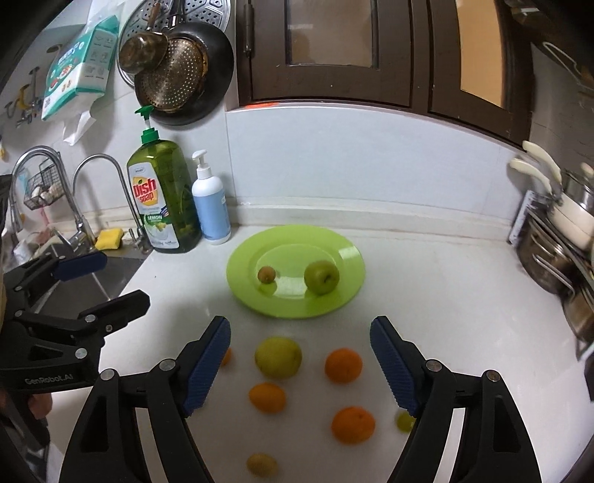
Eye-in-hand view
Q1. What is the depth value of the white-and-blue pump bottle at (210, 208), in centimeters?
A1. 39.0

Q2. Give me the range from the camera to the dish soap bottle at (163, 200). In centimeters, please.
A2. 34.7

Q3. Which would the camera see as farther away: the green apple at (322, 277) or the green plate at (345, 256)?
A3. green plate

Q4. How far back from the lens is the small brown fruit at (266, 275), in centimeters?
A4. 34.0

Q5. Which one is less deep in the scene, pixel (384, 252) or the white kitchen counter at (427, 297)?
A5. white kitchen counter at (427, 297)

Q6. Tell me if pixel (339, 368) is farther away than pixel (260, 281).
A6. No

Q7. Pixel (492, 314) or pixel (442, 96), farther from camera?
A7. pixel (442, 96)

